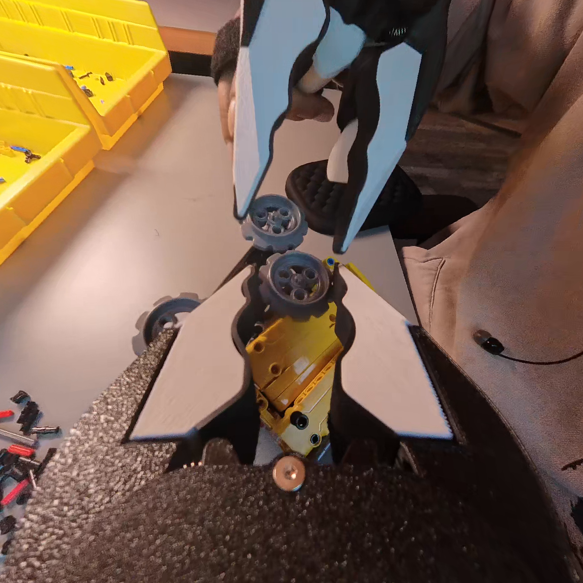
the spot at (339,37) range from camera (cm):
14.2
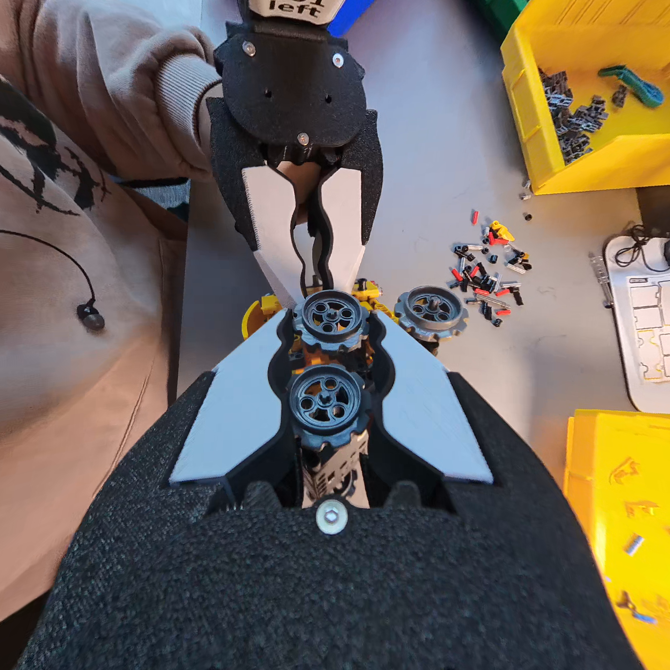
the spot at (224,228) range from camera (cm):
31.7
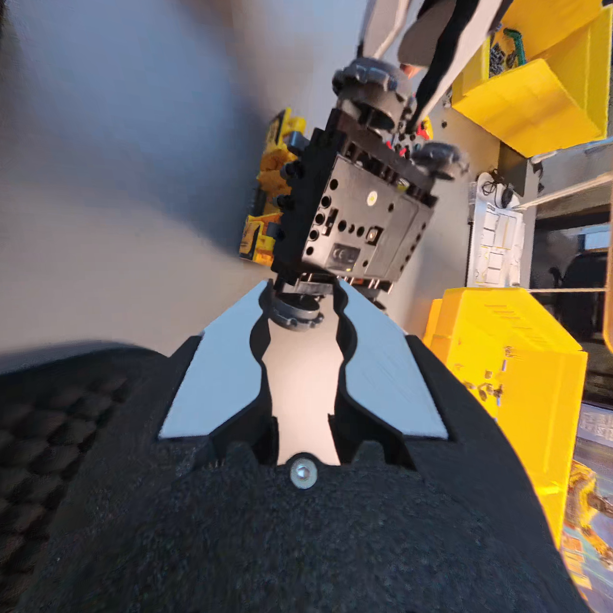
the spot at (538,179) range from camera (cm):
54.4
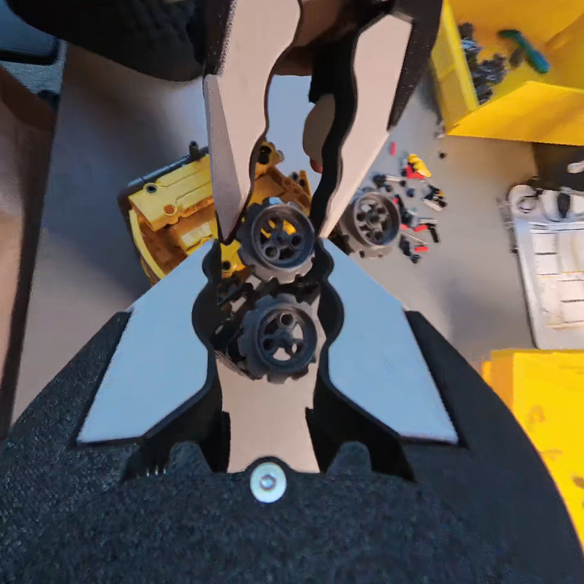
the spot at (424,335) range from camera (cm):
8.8
